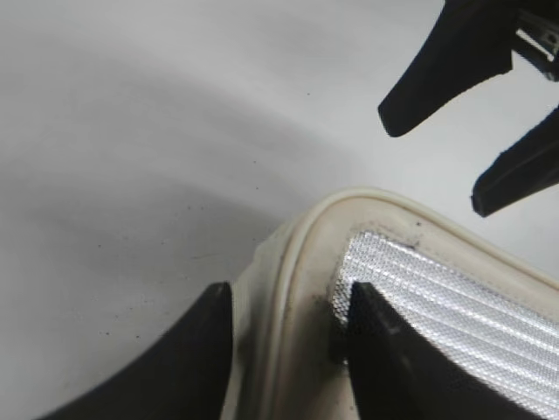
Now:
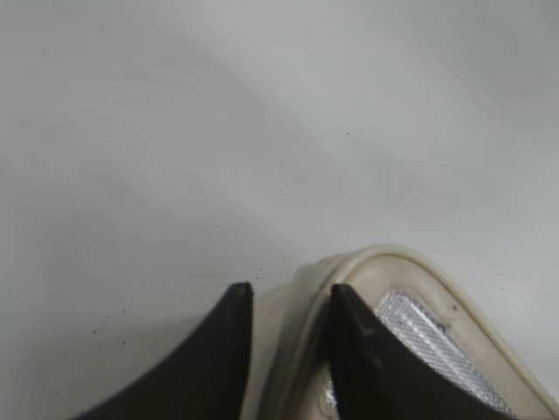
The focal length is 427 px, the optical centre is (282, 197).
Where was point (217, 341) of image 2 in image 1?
on the gripper
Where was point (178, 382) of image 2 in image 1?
on the gripper
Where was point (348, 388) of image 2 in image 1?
on the gripper
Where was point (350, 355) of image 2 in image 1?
on the gripper
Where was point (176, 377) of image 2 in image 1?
on the gripper
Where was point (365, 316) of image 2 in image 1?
on the gripper
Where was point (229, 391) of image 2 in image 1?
on the gripper
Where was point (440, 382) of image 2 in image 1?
on the gripper
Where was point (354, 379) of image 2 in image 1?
on the gripper
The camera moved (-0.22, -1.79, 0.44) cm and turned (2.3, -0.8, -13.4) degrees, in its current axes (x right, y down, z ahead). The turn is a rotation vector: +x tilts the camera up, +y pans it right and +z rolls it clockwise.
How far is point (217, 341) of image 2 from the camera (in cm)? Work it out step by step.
In image 1: it moves with the camera, so can't triangulate
Estimated depth ≈ 8.6 cm
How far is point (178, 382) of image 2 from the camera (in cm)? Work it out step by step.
In image 1: it moves with the camera, so can't triangulate
Estimated depth ≈ 7.2 cm
